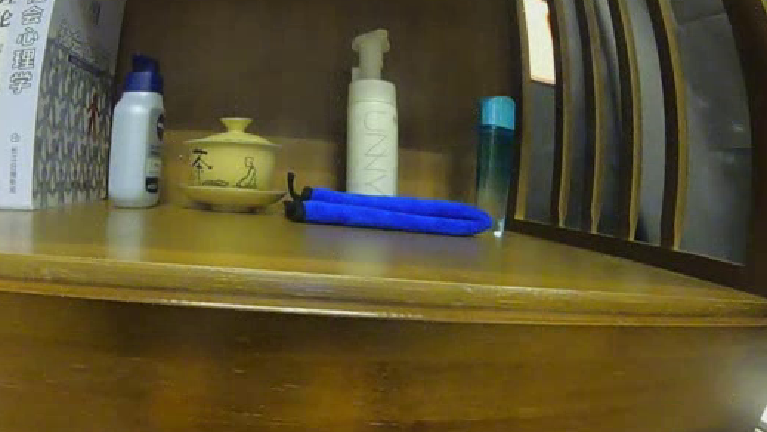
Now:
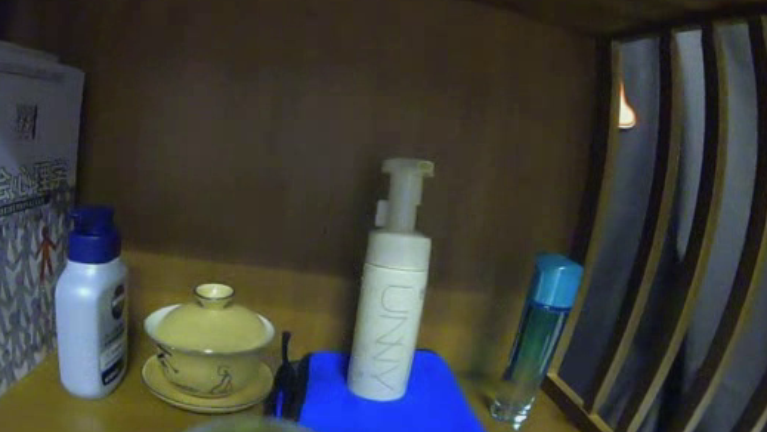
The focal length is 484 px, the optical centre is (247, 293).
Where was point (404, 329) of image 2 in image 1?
[385, 144]
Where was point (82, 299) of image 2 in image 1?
[135, 115]
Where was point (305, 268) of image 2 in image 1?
[301, 136]
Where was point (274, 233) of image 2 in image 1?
[273, 110]
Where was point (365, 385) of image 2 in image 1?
[361, 190]
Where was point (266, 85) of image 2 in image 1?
[261, 10]
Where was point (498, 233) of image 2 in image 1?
[449, 110]
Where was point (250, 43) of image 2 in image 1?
out of view
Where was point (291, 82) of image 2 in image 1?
[280, 7]
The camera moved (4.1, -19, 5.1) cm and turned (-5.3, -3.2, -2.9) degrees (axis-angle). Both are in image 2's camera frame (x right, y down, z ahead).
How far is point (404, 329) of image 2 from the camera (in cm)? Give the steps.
Same point in image 1: (385, 144)
Lens distortion: too large to triangulate
Depth ≈ 29.7 cm
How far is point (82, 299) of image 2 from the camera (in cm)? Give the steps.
Same point in image 1: (135, 115)
Lens distortion: too large to triangulate
Depth ≈ 26.9 cm
